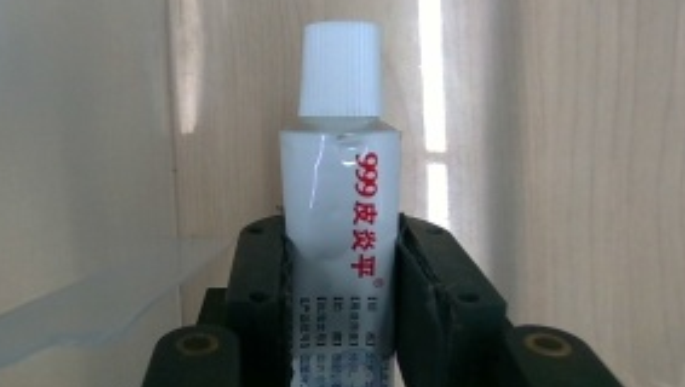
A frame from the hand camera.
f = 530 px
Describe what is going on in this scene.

A black two-jawed gripper holds a white tube upright, with its ribbed cap at the top and red lettering on its side. Behind it is a pale wood-grain surface with bright streaks of reflected light. A translucent, pale sheet-like edge shows at the left.

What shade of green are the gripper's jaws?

They aren't green; they're black.

Say the depth of point 151,250. Answer in millimeters.

145 mm

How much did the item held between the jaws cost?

The photo can't tell that.

